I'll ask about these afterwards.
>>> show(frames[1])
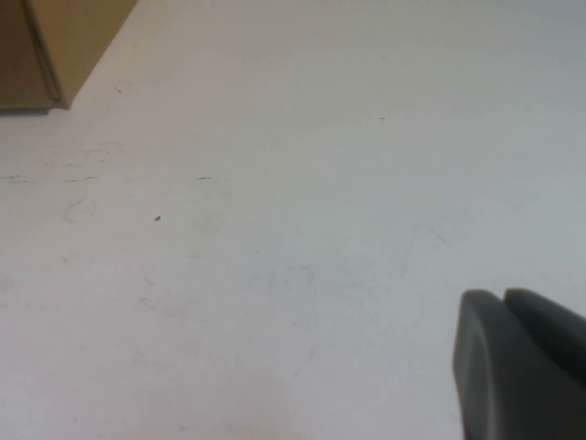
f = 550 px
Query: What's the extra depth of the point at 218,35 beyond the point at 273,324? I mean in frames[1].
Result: ~10.0 inches
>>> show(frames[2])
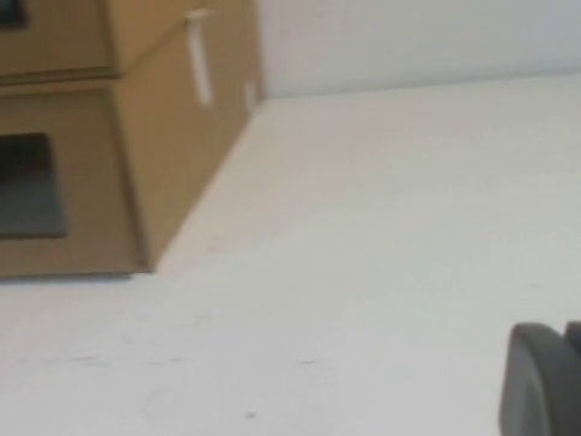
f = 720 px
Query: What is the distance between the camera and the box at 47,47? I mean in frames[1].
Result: ~15.6 inches
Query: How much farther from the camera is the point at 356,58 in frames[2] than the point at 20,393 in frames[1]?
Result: 21.0 inches
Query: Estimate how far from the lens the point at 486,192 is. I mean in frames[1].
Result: ~13.4 inches
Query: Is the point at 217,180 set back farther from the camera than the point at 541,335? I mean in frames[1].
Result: yes
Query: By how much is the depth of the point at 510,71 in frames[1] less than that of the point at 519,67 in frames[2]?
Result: 12.0 inches
